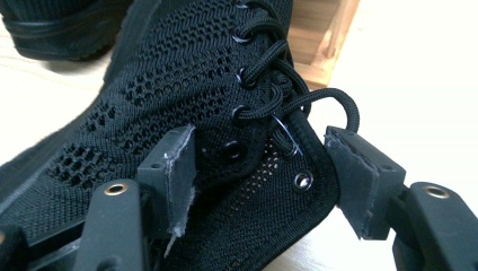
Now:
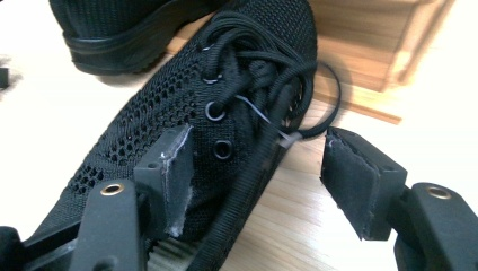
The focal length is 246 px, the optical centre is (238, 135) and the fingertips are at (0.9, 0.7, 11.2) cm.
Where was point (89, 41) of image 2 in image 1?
[30, 24]
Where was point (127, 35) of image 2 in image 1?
[72, 20]
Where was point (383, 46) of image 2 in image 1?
[315, 28]
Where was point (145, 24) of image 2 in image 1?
[91, 10]
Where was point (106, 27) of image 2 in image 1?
[47, 11]
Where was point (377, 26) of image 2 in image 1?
[310, 12]
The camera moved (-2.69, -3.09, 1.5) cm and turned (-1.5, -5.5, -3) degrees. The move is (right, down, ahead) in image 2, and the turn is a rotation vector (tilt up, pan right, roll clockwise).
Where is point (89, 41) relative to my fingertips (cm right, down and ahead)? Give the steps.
Match in image 1: (30, 24)
Lens distortion: small
Corrected for the turn = (30, 24) rotated by (1.5, 5.5, 3) degrees = (71, 15)
Shift in y = 15 - 41 = -26 px
Pixels from centre = 15 - 135 = -120 px
Depth = (focal length × move down - pixels from centre × move ahead) / shift = (246 × (-3.09) - (-120) × 1.5) / (-26) = (-760.14 - (-180)) / (-26) = -580.14 / (-26) = 22.3 cm
Right of the camera = (x - centre x) × depth / focal length = (89 - 238) × 22.3 / 246 = -13.5 cm
Down from the camera = (y - centre y) × depth / focal length = (41 - 135) × 22.3 / 246 = -8.5 cm
From the fingertips = (right, down, depth) - fingertips = (-13.5, -8.5, 22.3) - (0.9, 0.7, 11.2) = (-14.4, -9.2, 11.1) cm
Would the fingertips close on that exact spot? no
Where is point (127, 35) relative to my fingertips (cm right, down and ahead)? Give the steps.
Match in image 1: (72, 20)
Lens distortion: small
Corrected for the turn = (72, 20) rotated by (1.5, 5.5, 3) degrees = (109, 11)
Shift in y = 11 - 35 = -24 px
Pixels from centre = 11 - 135 = -124 px
Depth = (focal length × move down - pixels from centre × move ahead) / shift = (246 × (-3.09) - (-124) × 1.5) / (-24) = (-760.14 - (-186)) / (-24) = -574.14 / (-24) = 23.9 cm
Right of the camera = (x - centre x) × depth / focal length = (127 - 238) × 23.9 / 246 = -10.8 cm
Down from the camera = (y - centre y) × depth / focal length = (35 - 135) × 23.9 / 246 = -9.7 cm
From the fingertips = (right, down, depth) - fingertips = (-10.8, -9.7, 23.9) - (0.9, 0.7, 11.2) = (-11.7, -10.4, 12.7) cm
Would the fingertips close on that exact spot? no
